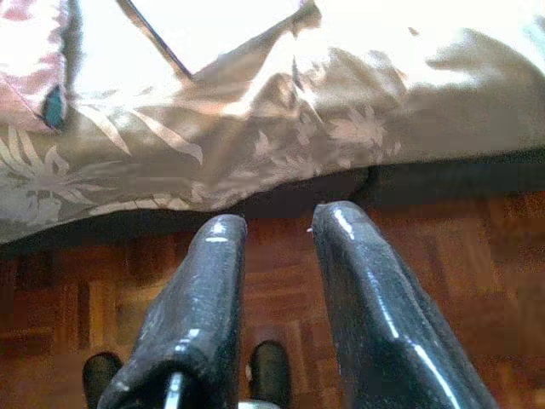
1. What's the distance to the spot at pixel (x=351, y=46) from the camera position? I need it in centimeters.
33.1 cm
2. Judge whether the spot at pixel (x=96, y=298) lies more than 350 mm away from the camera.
yes
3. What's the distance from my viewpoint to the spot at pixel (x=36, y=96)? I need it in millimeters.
300 mm
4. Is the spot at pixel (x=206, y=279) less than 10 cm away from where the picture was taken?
yes
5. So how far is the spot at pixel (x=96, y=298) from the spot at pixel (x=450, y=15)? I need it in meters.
0.784 m
